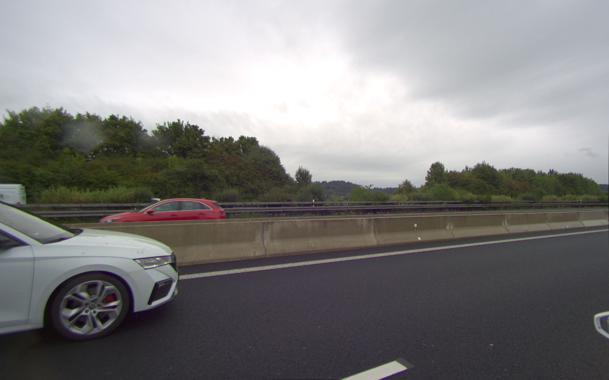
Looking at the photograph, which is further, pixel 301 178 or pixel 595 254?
pixel 301 178

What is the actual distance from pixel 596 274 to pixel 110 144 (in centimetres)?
4896

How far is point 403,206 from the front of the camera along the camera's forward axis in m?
32.8

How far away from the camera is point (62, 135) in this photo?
4089 cm

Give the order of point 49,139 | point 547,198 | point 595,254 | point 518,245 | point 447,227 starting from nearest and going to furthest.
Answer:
point 595,254
point 518,245
point 447,227
point 49,139
point 547,198

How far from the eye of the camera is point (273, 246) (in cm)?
749

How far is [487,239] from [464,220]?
1403mm

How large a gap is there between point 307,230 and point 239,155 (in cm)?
4412

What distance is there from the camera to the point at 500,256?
742 cm

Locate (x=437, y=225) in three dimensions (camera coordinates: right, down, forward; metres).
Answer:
(4.49, 1.10, 10.75)

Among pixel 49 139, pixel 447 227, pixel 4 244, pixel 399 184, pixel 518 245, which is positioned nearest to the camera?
pixel 4 244

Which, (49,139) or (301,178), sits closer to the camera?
(49,139)

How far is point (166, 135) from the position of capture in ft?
160

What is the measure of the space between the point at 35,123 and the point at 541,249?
51.0 meters

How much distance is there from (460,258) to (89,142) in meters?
53.4

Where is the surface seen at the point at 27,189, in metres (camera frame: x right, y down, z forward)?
(-20.93, -0.21, 23.37)

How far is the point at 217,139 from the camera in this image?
181ft

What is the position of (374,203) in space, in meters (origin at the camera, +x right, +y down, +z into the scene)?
(6.47, 1.06, 29.69)

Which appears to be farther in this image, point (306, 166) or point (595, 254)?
point (306, 166)

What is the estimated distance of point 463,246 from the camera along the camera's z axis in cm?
903

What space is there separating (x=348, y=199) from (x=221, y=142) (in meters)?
35.1

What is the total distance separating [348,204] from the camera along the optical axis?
28244 millimetres

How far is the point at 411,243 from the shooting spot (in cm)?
930
